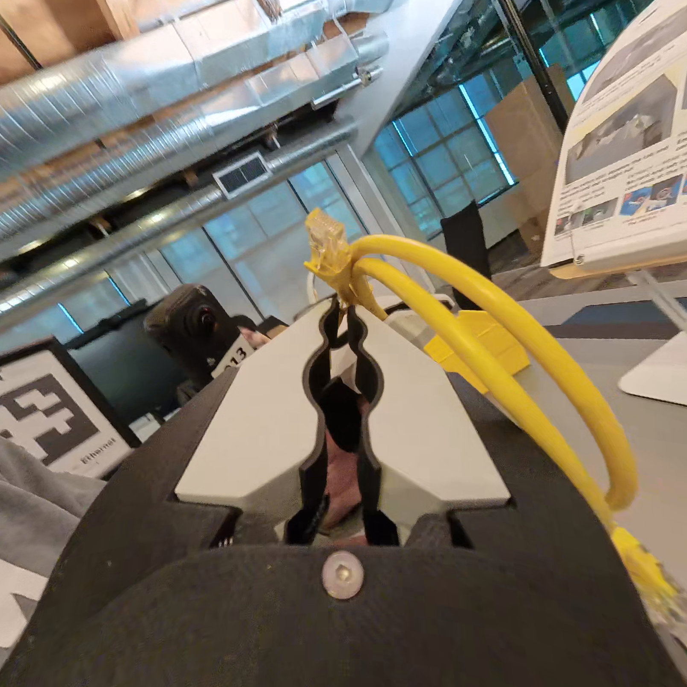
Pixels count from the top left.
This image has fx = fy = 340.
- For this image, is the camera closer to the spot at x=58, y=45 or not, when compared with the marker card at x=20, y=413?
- no
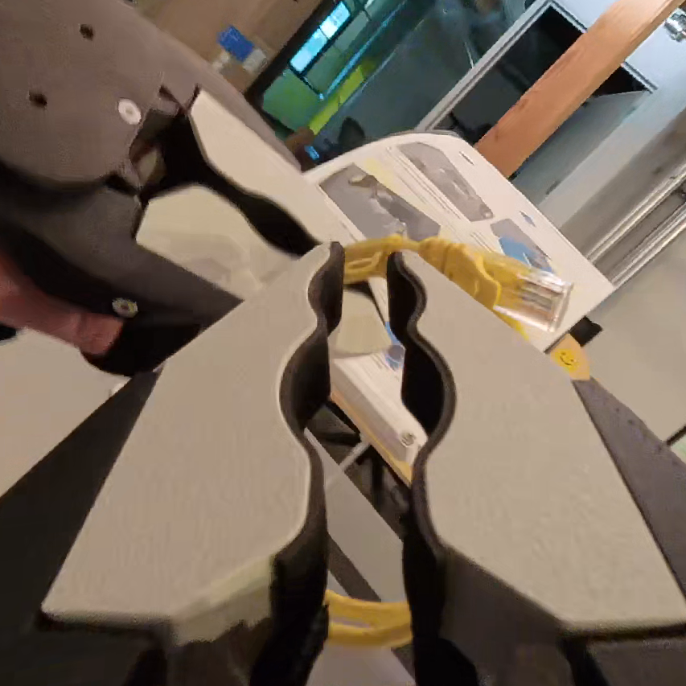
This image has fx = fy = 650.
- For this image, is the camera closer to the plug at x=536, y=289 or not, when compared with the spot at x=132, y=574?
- no
